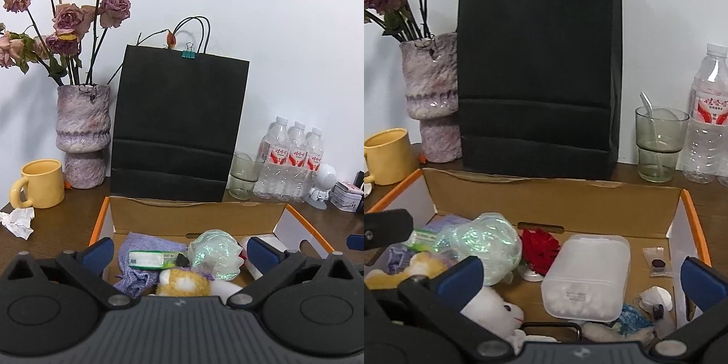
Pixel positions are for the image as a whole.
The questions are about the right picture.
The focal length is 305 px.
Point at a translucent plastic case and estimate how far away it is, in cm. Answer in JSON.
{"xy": [589, 277], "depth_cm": 23.3}
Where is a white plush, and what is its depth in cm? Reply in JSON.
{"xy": [491, 306], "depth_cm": 21.2}
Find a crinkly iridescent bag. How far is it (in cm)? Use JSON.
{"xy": [485, 246], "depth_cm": 23.2}
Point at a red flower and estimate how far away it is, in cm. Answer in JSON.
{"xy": [540, 250], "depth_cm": 27.2}
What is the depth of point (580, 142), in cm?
43.4
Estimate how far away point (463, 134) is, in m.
0.480
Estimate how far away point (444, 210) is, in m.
0.383
